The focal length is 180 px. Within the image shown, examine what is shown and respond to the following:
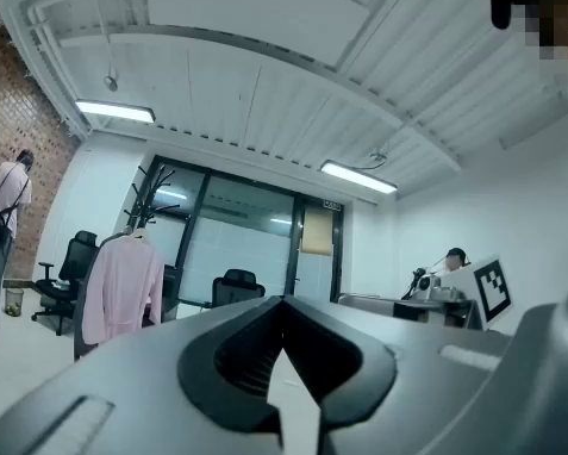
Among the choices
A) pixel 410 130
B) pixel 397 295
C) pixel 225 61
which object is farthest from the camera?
pixel 397 295

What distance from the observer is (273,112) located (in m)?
1.84

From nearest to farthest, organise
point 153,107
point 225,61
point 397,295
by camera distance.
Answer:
point 225,61
point 153,107
point 397,295

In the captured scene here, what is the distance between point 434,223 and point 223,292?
9.741ft

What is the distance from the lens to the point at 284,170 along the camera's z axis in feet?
8.86

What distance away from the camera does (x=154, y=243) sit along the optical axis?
227.2cm

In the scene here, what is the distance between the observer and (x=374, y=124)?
177.2 centimetres

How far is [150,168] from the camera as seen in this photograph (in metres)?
2.41

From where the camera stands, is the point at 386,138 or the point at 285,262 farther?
the point at 285,262

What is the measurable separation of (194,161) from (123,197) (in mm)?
1192

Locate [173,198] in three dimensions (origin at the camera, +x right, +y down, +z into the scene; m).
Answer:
(-1.736, -0.436, 2.527)

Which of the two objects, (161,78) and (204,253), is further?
(204,253)

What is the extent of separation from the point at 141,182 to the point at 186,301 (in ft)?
6.25

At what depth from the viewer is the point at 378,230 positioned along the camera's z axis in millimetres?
3095

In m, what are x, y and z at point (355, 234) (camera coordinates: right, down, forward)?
(1.220, 0.122, 2.954)

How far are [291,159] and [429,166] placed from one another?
2165 millimetres

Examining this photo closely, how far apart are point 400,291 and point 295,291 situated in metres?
1.70

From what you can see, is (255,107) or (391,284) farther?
(391,284)

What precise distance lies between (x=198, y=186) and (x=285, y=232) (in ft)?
5.32

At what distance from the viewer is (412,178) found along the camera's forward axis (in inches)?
101.39

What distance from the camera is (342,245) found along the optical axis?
3141 mm

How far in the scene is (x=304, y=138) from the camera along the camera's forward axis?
2.21m

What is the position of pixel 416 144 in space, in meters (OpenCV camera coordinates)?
(1.734, -1.054, 1.884)
